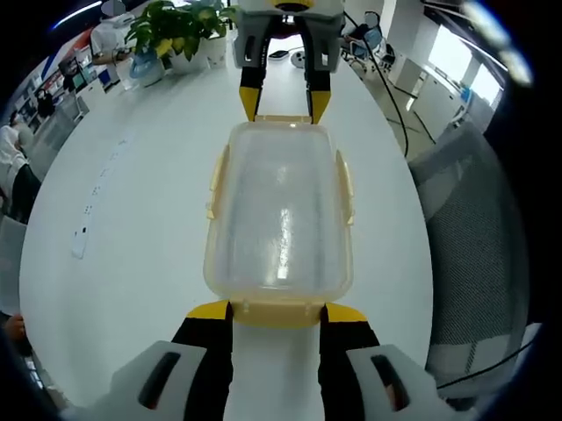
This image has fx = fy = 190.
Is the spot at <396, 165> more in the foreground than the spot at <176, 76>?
yes
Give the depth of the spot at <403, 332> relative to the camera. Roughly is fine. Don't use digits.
sixteen centimetres
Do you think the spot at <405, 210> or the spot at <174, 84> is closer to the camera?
the spot at <405, 210>
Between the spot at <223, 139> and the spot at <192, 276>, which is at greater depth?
the spot at <223, 139>
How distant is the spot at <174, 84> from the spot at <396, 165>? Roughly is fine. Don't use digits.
sixty-two centimetres
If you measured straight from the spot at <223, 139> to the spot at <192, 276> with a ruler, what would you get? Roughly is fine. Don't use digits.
twenty-one centimetres
